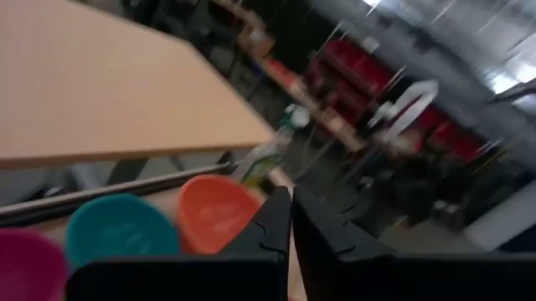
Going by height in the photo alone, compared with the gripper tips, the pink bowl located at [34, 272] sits lower.
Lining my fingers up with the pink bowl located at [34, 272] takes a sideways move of 29.4 cm left.
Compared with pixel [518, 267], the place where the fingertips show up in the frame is higher.
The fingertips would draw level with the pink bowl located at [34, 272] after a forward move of 15.7 cm.
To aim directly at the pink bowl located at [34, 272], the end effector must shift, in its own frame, down.
